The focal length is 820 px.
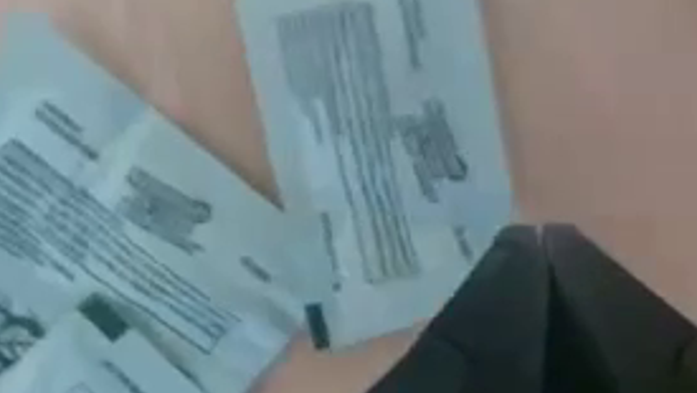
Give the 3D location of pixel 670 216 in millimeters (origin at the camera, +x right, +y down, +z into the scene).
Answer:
(51, 3, 124)

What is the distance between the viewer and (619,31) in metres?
0.119

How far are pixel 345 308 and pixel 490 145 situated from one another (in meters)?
0.034

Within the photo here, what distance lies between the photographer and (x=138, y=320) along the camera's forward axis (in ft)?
0.429

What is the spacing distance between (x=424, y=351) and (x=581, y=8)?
0.230ft

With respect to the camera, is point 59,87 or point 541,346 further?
point 59,87

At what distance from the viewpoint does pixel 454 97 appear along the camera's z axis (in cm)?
12.2

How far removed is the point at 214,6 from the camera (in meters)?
0.122

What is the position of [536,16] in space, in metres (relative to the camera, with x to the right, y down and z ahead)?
(0.029, -0.027, 0.120)

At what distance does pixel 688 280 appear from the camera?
0.411 feet

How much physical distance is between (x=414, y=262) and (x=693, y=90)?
0.051 m

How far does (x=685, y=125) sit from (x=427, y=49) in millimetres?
42

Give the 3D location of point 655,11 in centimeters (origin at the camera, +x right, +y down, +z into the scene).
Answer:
(4.7, -2.8, 11.9)

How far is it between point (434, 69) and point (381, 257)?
0.098 ft

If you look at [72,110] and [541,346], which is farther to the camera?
[72,110]

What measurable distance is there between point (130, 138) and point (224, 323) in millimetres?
31

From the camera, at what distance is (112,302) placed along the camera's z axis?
0.429ft

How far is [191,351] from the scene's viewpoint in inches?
5.16

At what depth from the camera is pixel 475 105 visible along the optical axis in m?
0.122

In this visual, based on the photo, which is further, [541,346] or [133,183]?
[133,183]

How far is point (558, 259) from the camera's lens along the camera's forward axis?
0.305ft
